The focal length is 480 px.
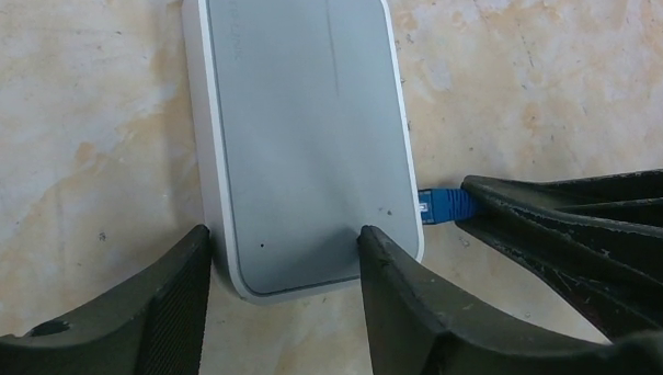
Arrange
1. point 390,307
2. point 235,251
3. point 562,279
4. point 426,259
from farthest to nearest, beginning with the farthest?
1. point 426,259
2. point 562,279
3. point 235,251
4. point 390,307

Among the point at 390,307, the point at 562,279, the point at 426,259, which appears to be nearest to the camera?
the point at 390,307

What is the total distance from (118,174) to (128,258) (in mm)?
26

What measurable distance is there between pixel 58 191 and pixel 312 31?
0.303 feet

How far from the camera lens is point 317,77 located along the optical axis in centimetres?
15.1

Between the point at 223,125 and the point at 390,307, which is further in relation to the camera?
the point at 223,125

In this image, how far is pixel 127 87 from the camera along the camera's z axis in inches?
5.69

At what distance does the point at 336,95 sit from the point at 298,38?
0.022 m

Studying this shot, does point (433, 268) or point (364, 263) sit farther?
point (433, 268)

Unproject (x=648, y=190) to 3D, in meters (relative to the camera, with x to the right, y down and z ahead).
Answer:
(0.111, 0.001, 0.176)

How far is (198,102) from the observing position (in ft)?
0.470

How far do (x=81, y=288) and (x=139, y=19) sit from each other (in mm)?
87

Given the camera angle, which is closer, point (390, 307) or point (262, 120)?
point (390, 307)

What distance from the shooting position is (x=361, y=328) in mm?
175

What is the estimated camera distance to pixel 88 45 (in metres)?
0.140

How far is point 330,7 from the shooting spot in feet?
0.512

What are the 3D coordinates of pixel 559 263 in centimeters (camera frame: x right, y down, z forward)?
(7.4, 2.5, 16.3)

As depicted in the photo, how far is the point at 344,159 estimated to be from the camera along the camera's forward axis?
0.153 meters

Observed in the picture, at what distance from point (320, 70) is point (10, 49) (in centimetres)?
9.3

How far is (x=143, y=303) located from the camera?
0.274 ft

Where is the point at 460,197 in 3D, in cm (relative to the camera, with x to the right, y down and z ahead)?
(4.8, 0.4, 18.4)

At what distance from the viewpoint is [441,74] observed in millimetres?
207

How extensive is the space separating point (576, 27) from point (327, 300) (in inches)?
7.77
